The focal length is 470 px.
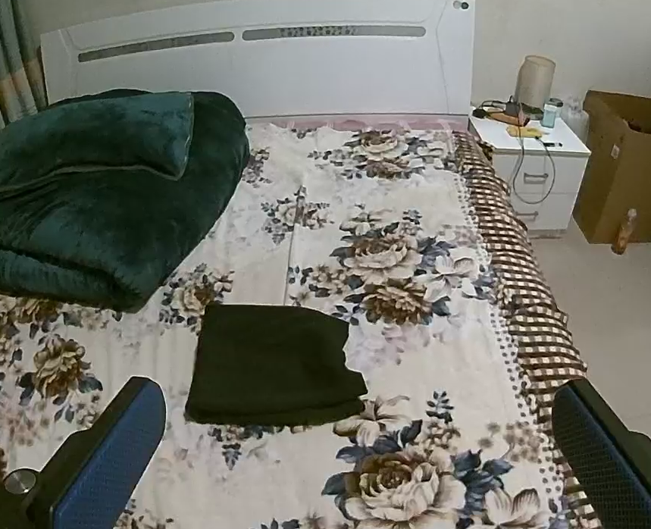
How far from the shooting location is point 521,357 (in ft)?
2.762

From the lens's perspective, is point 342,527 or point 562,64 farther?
point 562,64

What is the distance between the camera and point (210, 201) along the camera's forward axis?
1209mm

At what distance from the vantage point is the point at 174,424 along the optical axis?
77.4 centimetres

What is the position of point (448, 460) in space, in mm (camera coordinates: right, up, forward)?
(196, -323, 701)

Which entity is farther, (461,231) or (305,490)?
(461,231)

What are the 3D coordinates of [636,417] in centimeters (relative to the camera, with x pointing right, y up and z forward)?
(98.5, -50.4, 119.9)

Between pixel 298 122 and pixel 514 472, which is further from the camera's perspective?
pixel 298 122

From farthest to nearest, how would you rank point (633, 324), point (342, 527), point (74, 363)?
point (633, 324) → point (74, 363) → point (342, 527)

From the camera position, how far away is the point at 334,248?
3.704 feet

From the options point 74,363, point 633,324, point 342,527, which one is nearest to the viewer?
point 342,527

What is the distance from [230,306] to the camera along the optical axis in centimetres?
97.7

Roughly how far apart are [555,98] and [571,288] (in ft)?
2.651

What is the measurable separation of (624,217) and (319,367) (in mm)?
1576

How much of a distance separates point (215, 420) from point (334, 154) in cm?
95.6

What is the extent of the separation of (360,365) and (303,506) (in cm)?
29.4

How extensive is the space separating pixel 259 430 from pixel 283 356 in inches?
6.31

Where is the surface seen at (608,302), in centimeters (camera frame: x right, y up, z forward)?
(108.7, -15.8, 157.0)

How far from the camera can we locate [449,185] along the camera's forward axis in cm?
132.0

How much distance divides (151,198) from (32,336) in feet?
1.456

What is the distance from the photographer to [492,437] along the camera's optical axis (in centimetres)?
72.2

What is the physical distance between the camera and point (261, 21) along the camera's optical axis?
5.073 ft

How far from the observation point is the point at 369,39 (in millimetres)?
1577
